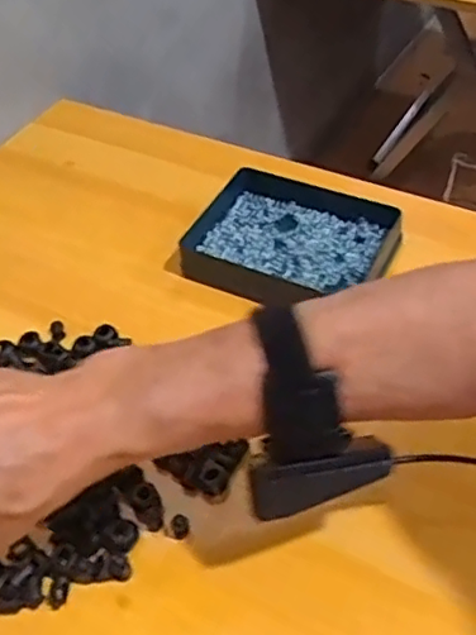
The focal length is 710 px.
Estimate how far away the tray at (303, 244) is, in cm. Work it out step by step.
Endpoints: (195, 219), (385, 270)
Actual span ≈ 15.3 cm
Span in pixels = √((385 − 195)² + (270 − 219)²) = 197 px
Distance from the camera = focal length × actual span / span in pixels = 710 × 15.3 / 197 = 55.1 cm
